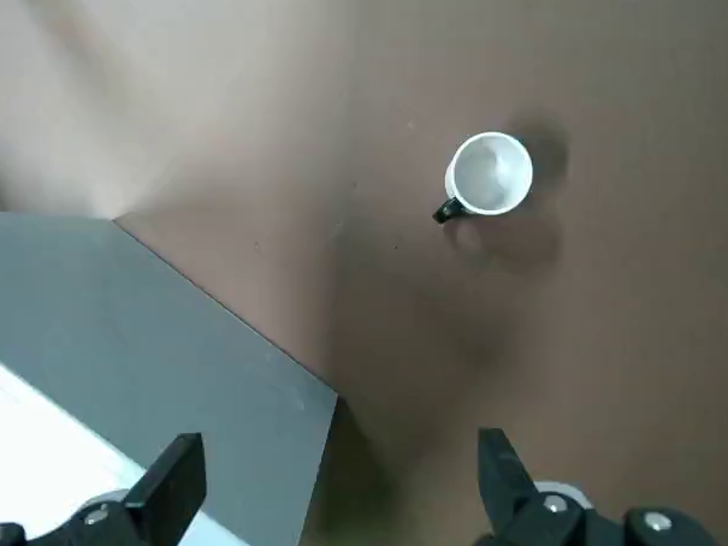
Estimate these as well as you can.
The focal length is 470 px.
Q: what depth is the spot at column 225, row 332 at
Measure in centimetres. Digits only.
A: 56
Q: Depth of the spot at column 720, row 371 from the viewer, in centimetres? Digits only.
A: 62
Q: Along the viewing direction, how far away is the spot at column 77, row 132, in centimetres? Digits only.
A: 63
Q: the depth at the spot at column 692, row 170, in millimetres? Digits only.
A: 599
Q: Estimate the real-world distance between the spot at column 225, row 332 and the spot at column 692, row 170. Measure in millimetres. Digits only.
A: 633
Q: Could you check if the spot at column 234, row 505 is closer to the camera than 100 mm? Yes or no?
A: No
